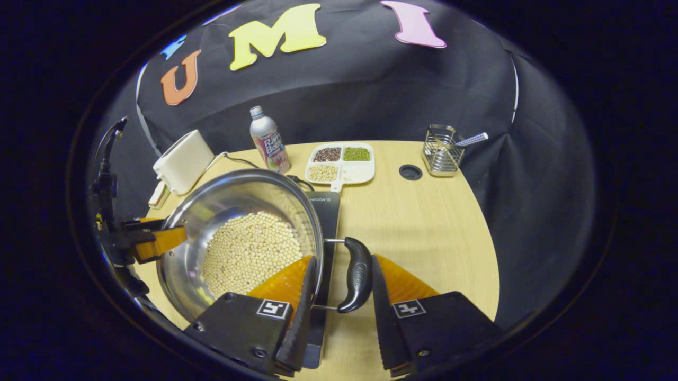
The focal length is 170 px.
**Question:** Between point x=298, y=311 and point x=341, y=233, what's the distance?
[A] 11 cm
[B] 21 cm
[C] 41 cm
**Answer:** B

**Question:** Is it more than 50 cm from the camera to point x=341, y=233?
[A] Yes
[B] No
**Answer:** B

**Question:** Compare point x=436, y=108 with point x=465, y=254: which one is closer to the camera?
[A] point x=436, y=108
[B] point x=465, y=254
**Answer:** B

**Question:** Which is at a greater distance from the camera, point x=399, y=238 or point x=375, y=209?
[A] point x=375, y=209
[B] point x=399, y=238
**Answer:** A

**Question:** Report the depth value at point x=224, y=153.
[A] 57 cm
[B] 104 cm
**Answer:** A

